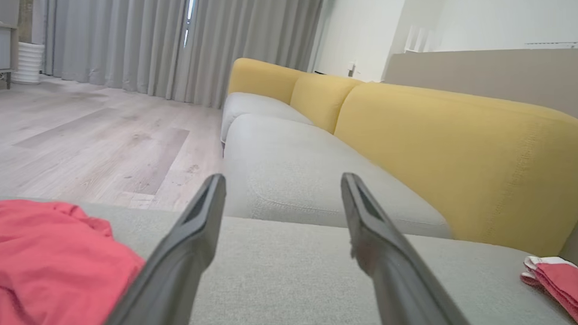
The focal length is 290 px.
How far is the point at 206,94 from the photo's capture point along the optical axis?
3522 millimetres

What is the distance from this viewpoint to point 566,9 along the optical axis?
45.60 inches

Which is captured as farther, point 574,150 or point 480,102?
point 480,102

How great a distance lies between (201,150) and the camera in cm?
188.0

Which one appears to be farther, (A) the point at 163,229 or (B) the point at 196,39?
(B) the point at 196,39

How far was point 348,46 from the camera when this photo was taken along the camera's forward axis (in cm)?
254.2

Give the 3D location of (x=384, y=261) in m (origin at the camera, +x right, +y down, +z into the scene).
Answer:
(0.023, 0.024, 0.072)

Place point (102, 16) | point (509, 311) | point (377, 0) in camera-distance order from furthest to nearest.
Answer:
point (102, 16)
point (377, 0)
point (509, 311)

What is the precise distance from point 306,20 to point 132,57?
207.3 cm

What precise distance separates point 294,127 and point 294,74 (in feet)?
5.090

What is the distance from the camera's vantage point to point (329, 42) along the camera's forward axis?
3031 millimetres

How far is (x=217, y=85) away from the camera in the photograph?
3.518m

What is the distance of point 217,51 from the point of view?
341.1cm

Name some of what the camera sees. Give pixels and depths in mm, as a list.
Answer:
- yellow backrest [466, 158]: 824 mm

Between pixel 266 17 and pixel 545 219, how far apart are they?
3.378m

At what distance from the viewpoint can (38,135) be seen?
1.483 meters

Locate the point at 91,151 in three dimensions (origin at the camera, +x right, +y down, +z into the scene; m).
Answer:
(-1.011, -0.058, 1.466)

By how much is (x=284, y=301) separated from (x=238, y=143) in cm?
84.2
